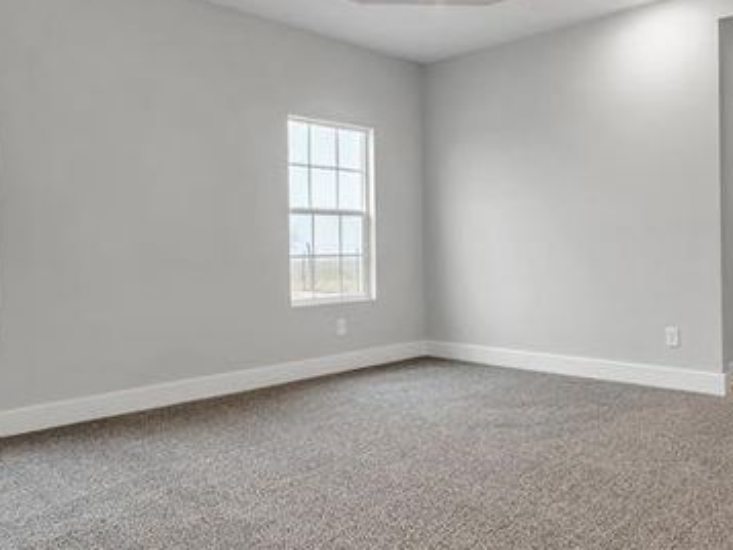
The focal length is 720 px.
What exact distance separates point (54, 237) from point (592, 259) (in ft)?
11.6

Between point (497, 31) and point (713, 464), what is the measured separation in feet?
11.8

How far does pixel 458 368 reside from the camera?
572cm

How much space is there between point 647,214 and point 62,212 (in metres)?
3.72

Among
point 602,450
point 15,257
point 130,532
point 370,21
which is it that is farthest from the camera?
point 370,21

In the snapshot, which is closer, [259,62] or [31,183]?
[31,183]

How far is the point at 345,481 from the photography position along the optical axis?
313cm

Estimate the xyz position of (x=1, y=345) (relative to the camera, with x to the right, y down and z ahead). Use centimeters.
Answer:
(-191, 36, 416)

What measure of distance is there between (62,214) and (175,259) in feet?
2.40

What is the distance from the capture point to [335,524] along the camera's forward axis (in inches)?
105

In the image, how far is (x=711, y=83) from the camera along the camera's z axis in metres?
4.40

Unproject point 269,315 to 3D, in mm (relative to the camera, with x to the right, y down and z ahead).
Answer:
(-645, 272, 5340)

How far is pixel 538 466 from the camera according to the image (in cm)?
318

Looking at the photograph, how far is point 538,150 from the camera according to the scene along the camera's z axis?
5432 mm

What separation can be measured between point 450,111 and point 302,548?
4418mm

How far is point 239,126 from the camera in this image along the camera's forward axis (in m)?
5.11

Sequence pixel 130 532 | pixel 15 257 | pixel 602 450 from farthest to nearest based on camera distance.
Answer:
pixel 15 257 → pixel 602 450 → pixel 130 532

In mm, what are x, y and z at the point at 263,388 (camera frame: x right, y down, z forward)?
(-667, 783, 5204)

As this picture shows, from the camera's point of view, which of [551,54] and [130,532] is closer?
[130,532]

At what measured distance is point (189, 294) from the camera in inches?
193

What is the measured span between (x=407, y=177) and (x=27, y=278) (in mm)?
3135

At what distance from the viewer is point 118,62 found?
14.9ft
